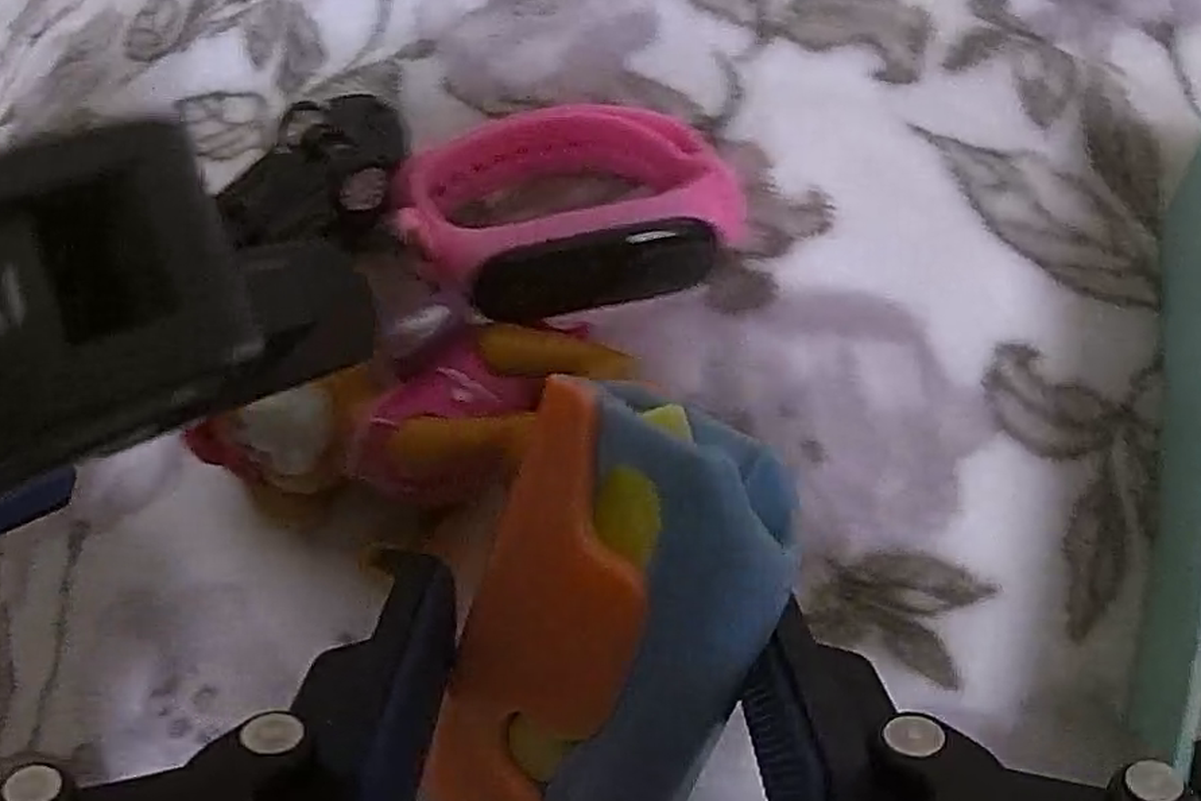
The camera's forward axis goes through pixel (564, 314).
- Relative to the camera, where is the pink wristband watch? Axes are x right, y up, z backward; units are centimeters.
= 1.1, 1.9, -14.0
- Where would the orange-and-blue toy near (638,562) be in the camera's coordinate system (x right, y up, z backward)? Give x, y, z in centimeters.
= 0.6, -2.3, -9.2
